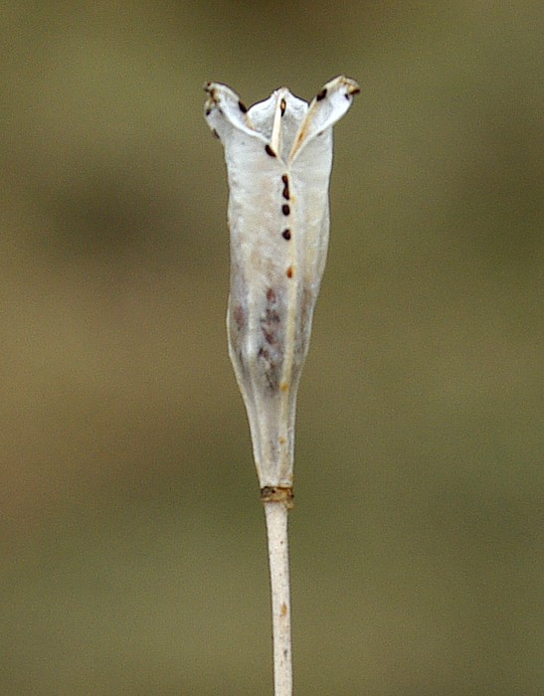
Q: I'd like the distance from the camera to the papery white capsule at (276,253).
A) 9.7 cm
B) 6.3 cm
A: A
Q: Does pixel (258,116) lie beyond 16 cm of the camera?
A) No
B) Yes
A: A
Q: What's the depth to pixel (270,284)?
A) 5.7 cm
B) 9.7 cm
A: B
